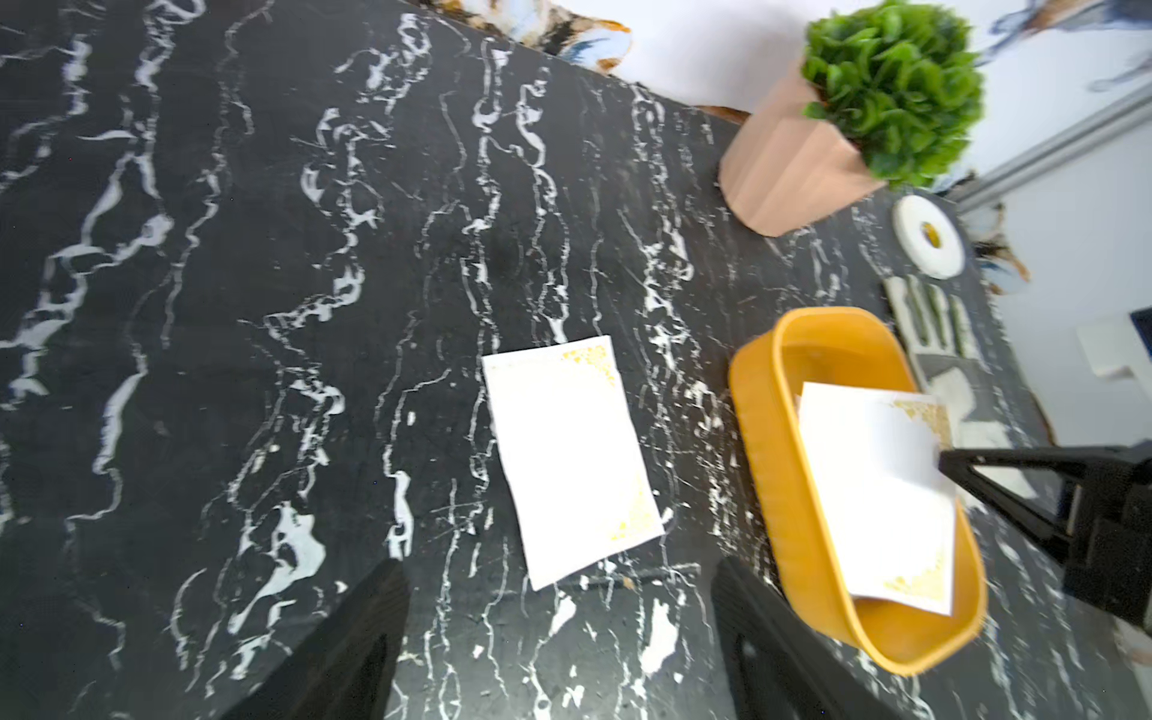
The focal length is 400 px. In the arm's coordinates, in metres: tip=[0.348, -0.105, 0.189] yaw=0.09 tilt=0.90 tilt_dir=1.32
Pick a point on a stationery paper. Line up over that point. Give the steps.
Stationery paper: at (561, 423)
Going straight down, the gripper lands at: (453, 541)
Error right in the image ≈ 0.068 m
Error up in the image ≈ 0.070 m
Image right, in the arm's axes = (cos(yaw), sin(yaw)) = (cos(0.09), sin(0.09)) = (0.996, 0.090)
Image up, in the arm's axes = (-sin(yaw), cos(yaw)) = (-0.090, 0.996)
Move = error right * image right + error up * image up = 0.068 * (0.996, 0.090) + 0.070 * (-0.090, 0.996) = (0.061, 0.076) m
New position = tip + move = (0.348, -0.105) + (0.061, 0.076) = (0.409, -0.029) m
Distance to move = sqrt(0.061^2 + 0.076^2) = 0.097 m
Lined up already (within 0.02 m)? 0.097 >= 0.02, so no
